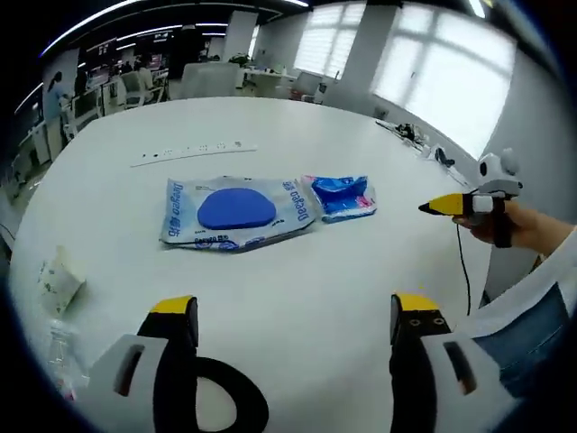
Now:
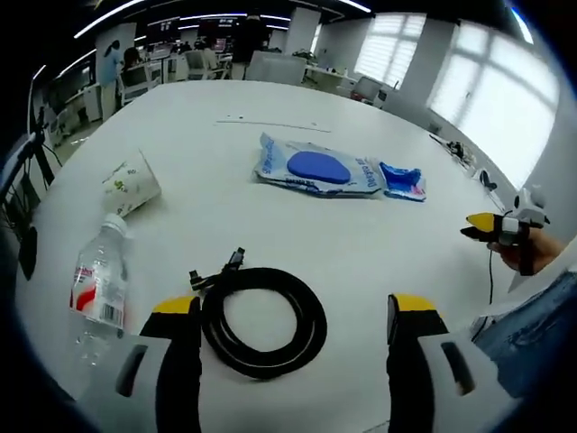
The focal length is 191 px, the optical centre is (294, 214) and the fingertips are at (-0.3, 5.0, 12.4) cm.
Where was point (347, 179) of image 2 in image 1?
[272, 218]
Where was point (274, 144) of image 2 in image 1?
[182, 191]
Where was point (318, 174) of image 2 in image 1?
[234, 221]
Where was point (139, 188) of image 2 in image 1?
[63, 288]
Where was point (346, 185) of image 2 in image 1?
[270, 226]
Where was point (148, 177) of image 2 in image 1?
[65, 276]
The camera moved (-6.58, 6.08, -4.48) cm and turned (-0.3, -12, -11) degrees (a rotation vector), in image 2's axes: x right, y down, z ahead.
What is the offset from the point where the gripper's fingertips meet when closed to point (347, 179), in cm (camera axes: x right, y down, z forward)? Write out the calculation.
In image 1: (272, 218)
Lens distortion: small
Corrected for the turn = (272, 218) rotated by (0.3, 12, 11) degrees = (312, 217)
Disparity in y = 217 - 179 = 38 px
Pixels from centre = 217 - 214 = 3 px
Depth = (focal length · move down - pixels from centre · move ahead) / disparity = (191 · 6.08 - 3 · (-4.48)) / 38 = (1161.28 - (-13.44)) / 38 = 1174.72 / 38 = 30.9 cm
Right of the camera ≈ 8.9 cm
Down from the camera ≈ -5.7 cm
From the fingertips = (right, down, depth) - fingertips = (8.9, -5.7, 30.9) - (-0.3, 5.0, 12.4) = (9.2, -10.7, 18.5) cm
If I closed now, would that point be between the fingertips? no
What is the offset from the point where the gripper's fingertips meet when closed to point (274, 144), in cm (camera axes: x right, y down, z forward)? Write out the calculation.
In image 1: (182, 191)
Lens distortion: too large to triangulate
Depth by eye ≈ 31.6 cm
Right of the camera ≈ -3.5 cm
Down from the camera ≈ -12.1 cm
From the fingertips = (right, down, depth) - fingertips = (-3.5, -12.1, 31.6) - (-0.3, 5.0, 12.4) = (-3.2, -17.1, 19.2) cm
If I closed now, would that point be between the fingertips? no
